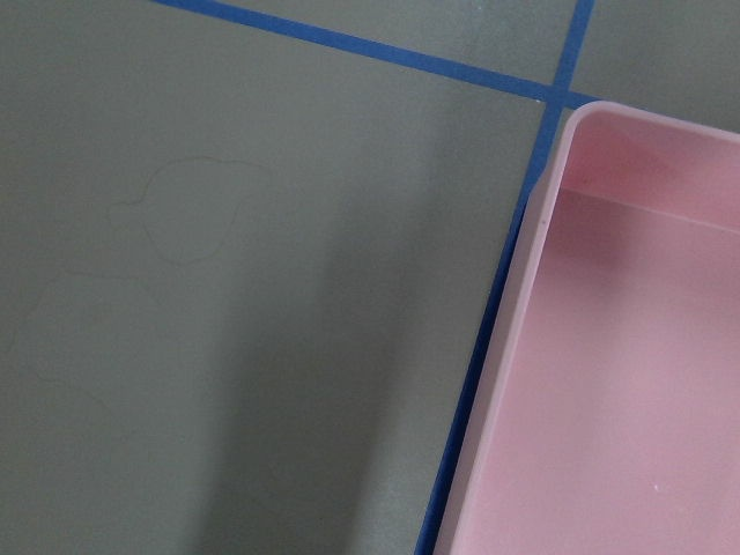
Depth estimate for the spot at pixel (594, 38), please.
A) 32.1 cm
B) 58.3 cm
A) 32.1 cm
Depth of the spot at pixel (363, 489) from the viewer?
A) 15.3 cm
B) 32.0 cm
B) 32.0 cm
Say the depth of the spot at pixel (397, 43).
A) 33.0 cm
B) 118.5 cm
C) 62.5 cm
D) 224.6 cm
A) 33.0 cm
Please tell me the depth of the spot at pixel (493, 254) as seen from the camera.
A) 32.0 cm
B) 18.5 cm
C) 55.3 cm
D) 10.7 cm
A) 32.0 cm
